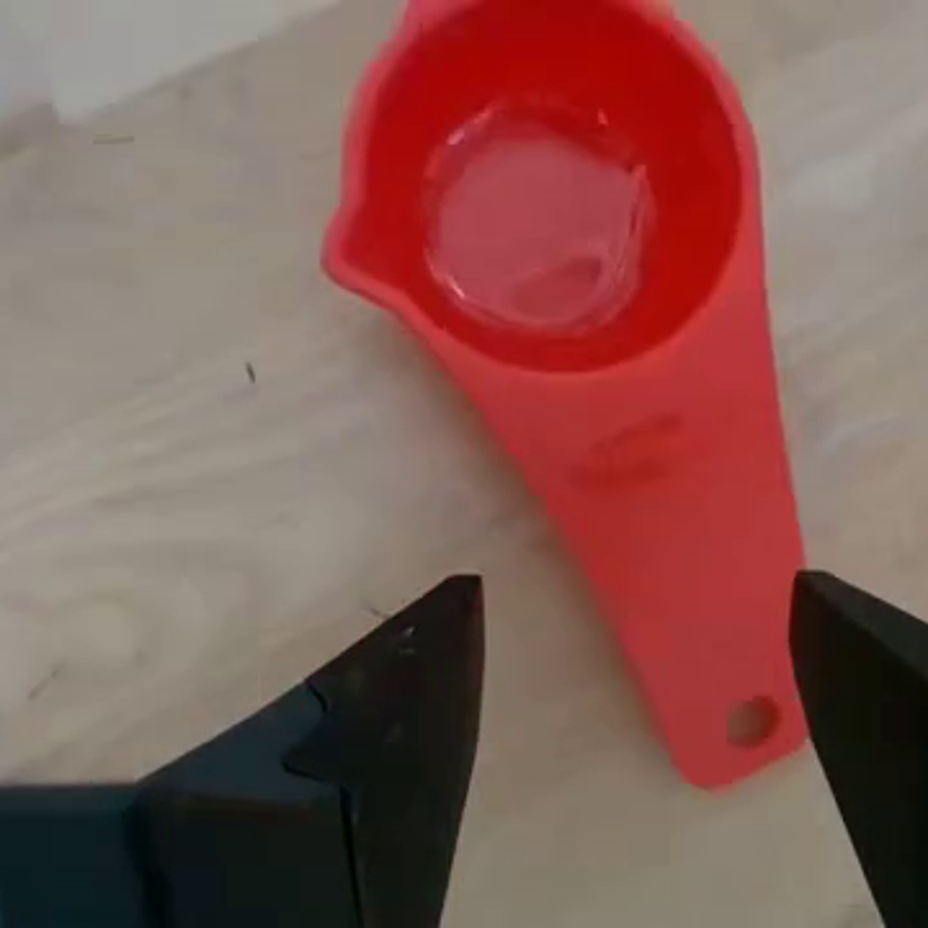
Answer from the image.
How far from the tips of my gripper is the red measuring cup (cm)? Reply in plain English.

The gap from the gripper tips to the red measuring cup is around 7.0 centimeters.

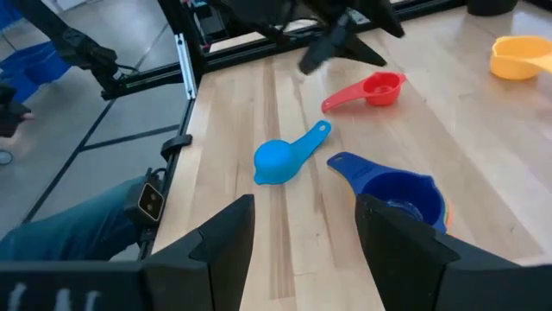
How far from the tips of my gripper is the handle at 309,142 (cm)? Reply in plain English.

The gap from the gripper tips to the handle at 309,142 is around 31.0 centimeters.

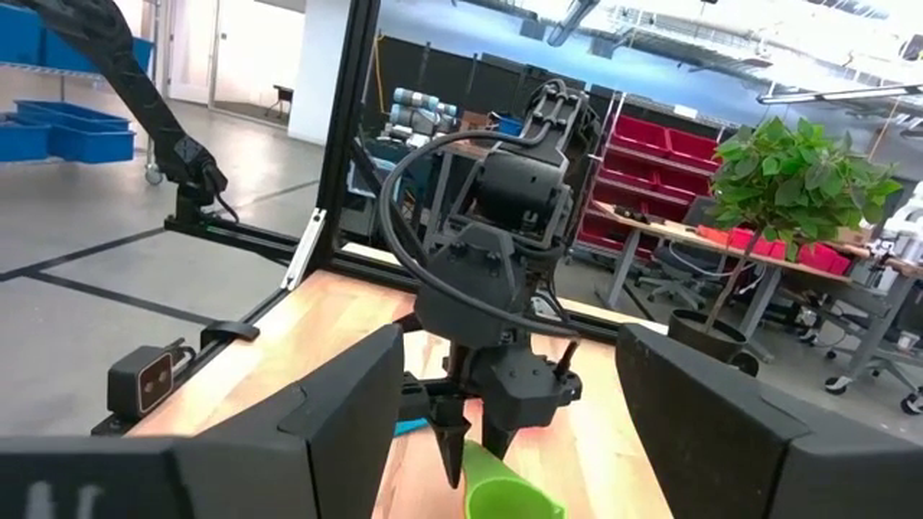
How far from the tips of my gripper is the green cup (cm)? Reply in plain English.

The gap from the gripper tips to the green cup is around 30.7 centimeters.

